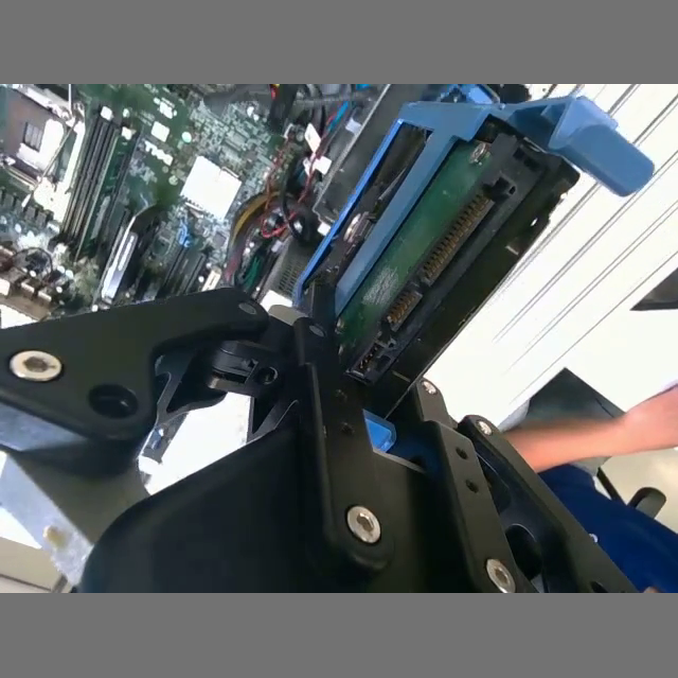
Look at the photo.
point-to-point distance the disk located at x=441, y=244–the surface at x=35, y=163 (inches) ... 17.5
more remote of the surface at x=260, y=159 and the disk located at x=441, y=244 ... surface at x=260, y=159
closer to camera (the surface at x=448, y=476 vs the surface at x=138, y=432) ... surface at x=138, y=432
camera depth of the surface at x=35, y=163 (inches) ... 15.2
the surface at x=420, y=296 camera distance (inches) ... 4.1
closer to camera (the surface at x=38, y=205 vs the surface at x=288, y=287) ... surface at x=288, y=287
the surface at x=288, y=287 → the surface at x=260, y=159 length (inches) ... 6.0
